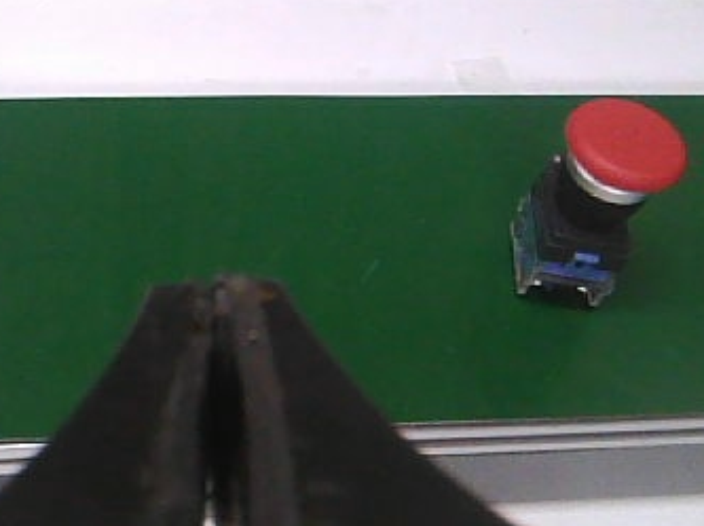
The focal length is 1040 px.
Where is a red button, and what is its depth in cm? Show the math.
Pixel: (620, 140)
Edges: (567, 145), (683, 145)
Size in the image = 683 − 567 = 116 px
Real size ≈ 3.8 cm
Distance = focal length × real size / size in the image = 1040 × 3.8 / 116 = 34.1 cm
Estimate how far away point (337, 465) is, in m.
0.074
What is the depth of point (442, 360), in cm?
36.2
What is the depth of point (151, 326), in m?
0.098
